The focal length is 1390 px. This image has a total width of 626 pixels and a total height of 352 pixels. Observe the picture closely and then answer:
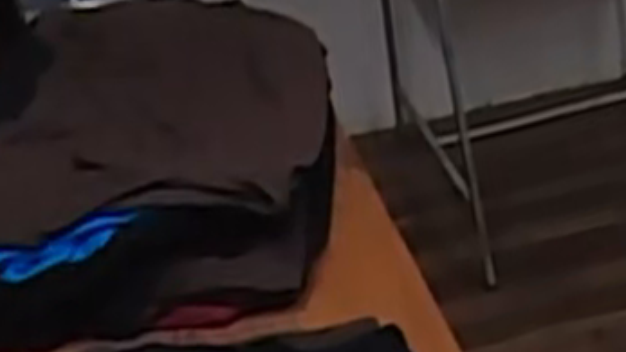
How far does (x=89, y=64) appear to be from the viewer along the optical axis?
5.069ft

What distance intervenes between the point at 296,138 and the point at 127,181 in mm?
337

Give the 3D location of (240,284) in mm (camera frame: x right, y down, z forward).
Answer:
(-66, 99, 1281)

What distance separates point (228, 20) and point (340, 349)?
21.43 inches

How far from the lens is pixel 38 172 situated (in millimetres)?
1337

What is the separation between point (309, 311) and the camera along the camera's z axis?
126.7 centimetres

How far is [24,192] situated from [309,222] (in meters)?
0.267

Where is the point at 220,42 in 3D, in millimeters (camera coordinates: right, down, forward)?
(-105, -153, 1588)

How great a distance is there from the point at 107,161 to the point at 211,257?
15.7cm

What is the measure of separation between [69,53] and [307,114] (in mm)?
279

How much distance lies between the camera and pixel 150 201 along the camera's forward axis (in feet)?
4.110

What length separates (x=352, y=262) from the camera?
4.156 feet

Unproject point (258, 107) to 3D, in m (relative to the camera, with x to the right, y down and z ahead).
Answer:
(-0.061, -0.077, 1.566)

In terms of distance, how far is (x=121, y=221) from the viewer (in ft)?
4.082

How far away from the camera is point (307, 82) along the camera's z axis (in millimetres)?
1611

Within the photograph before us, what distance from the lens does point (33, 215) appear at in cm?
126.0

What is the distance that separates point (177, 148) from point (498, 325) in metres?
1.243

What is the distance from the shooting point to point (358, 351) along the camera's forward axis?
120.1 centimetres
